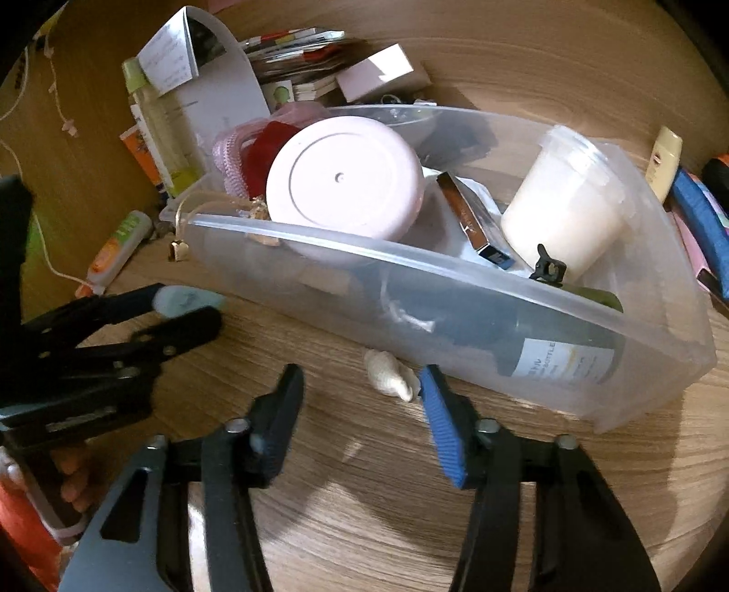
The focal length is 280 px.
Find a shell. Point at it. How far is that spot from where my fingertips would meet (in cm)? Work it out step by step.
Where the fingertips would meet: pixel (362, 380), depth ≈ 12.9 cm
Shell: pixel (389, 375), depth ≈ 11.7 cm
Ahead = object depth - fingertip depth = 11.7 - 12.9 = -1.2 cm
Right of the fingertips ≈ 1.2 cm
Down from the fingertips ≈ -0.6 cm
Distance = √(ahead² + right² + down²) = √((-1.2)² + 1.2² + (-0.6)²) = 1.8 cm
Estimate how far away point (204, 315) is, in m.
0.128
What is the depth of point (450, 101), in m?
0.240
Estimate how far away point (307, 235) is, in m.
0.084
